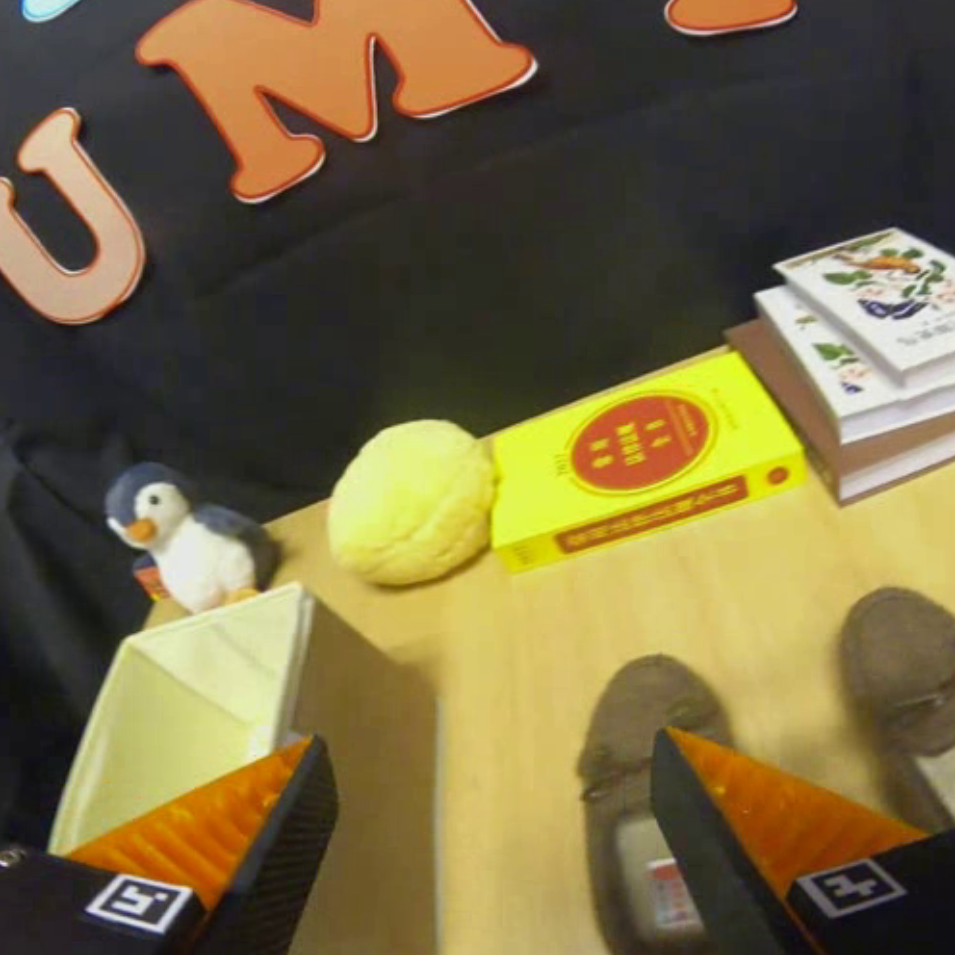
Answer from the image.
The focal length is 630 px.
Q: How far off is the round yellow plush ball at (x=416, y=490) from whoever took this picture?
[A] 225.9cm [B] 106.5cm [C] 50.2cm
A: C
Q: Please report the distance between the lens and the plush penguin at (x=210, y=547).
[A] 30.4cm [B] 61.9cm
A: B
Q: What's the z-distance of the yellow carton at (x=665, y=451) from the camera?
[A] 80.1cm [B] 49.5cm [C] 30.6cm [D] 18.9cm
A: B
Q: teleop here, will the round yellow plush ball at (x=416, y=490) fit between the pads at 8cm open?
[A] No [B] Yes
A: A
